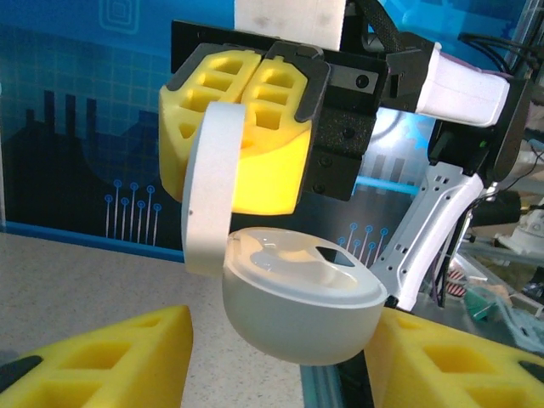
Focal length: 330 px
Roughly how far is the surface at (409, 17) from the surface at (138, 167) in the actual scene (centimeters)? 62.4 cm
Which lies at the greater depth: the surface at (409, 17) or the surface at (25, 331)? the surface at (409, 17)
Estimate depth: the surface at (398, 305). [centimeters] 40.6 cm
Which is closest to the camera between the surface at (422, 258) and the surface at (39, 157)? the surface at (422, 258)
